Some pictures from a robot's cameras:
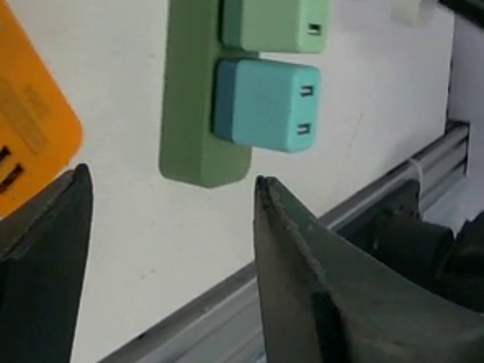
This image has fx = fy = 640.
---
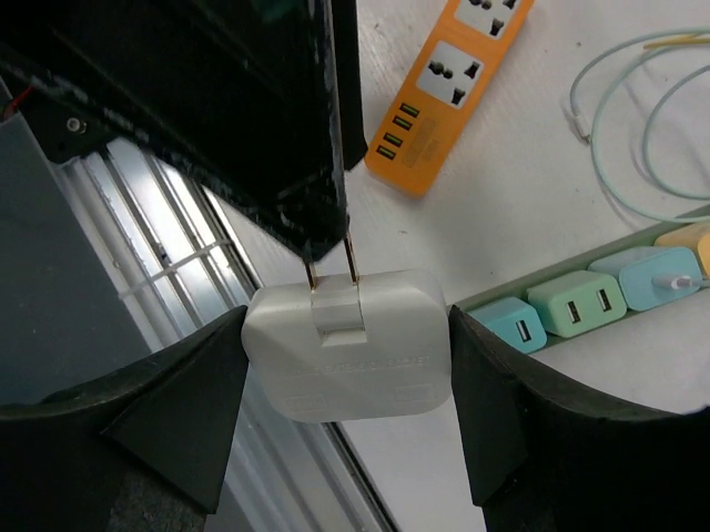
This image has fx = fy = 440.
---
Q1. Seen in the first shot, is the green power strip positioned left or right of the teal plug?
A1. left

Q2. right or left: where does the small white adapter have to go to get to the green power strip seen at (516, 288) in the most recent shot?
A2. right

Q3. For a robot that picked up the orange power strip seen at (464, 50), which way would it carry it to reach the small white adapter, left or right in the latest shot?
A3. left

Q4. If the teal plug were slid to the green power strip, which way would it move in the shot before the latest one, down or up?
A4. down

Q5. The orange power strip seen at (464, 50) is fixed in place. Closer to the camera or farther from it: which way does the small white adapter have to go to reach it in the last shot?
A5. farther

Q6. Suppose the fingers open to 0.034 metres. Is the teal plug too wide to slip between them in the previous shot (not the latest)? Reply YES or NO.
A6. YES

